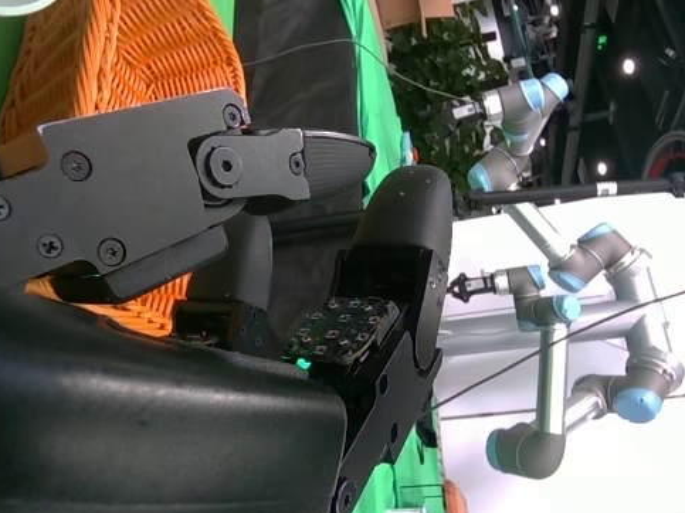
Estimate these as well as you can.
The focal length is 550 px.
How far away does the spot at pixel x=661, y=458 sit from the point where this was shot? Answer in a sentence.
From the lens, the spot at pixel x=661, y=458 is about 1.66 m away.

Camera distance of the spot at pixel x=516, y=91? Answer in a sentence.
The estimated depth of the spot at pixel x=516, y=91 from the camera is 1.30 m.

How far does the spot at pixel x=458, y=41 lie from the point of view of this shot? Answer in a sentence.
The spot at pixel x=458, y=41 has a depth from the camera of 4.97 m.

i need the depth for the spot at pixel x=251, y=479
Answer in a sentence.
The distance from the camera to the spot at pixel x=251, y=479 is 0.09 m.

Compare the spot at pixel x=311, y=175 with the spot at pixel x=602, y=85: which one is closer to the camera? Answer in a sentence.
Between the spot at pixel x=311, y=175 and the spot at pixel x=602, y=85, the one that comes first in depth is the spot at pixel x=311, y=175.

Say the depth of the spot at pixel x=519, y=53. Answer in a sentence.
The spot at pixel x=519, y=53 lies at roughly 5.70 m from the camera.

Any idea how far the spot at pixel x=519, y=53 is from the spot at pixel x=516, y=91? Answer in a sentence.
A straight line from the spot at pixel x=519, y=53 to the spot at pixel x=516, y=91 would be 4.93 m long.

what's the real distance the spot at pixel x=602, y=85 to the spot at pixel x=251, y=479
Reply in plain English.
Straight-line distance, the spot at pixel x=602, y=85 to the spot at pixel x=251, y=479: 6.23 m.

